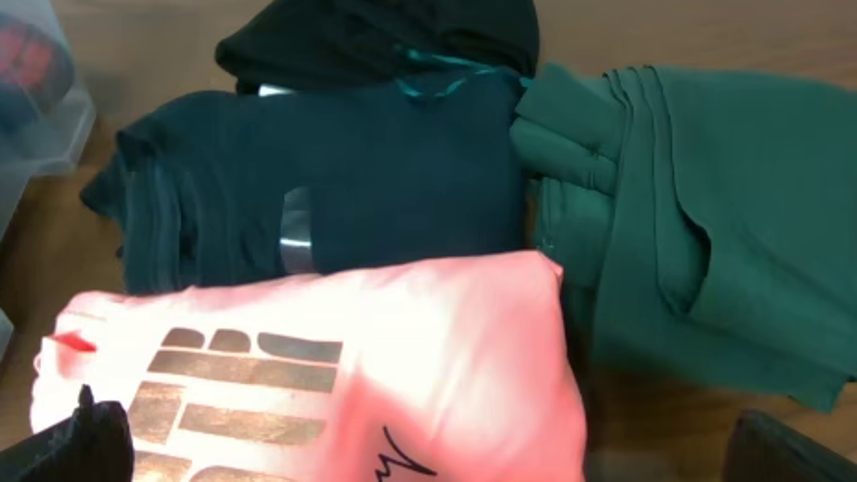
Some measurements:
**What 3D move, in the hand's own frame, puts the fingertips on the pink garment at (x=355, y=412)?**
left by 0.8 in, down by 1.5 in, forward by 2.2 in

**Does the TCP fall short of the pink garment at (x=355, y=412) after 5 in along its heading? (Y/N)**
N

